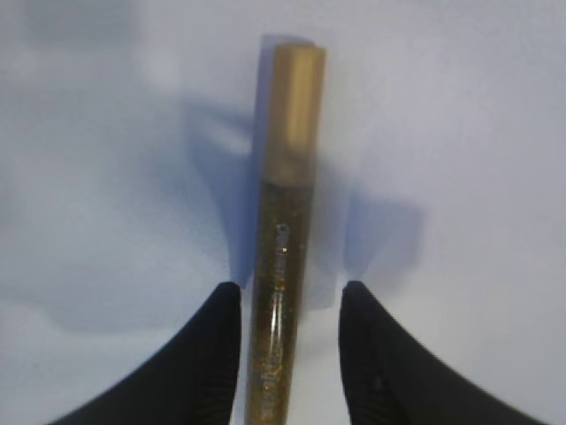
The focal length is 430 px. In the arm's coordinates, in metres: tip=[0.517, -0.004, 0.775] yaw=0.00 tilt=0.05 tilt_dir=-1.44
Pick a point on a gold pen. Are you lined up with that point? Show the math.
Gold pen: pixel (287, 181)
Where the gripper would land: (292, 313)
Error right in the image ≈ -0.002 m
Error up in the image ≈ 0.039 m
Image right, in the arm's axes = (cos(yaw), sin(yaw)) = (cos(0.00), sin(0.00)) = (1.000, 0.000)
Image up, in the arm's axes = (-sin(yaw), cos(yaw)) = (0.000, 1.000)
Move = error right × image right + error up × image up = -0.002 × (1.000, 0.000) + 0.039 × (0.000, 1.000) = (-0.002, 0.039) m
Target = tip + move = (0.517, -0.004) + (-0.002, 0.039) = (0.515, 0.035) m
Length of the move = √((-0.002)² + 0.039²) = 0.039 m
Lined up (within 0.02 m)? 0.039 ≥ 0.02, so no
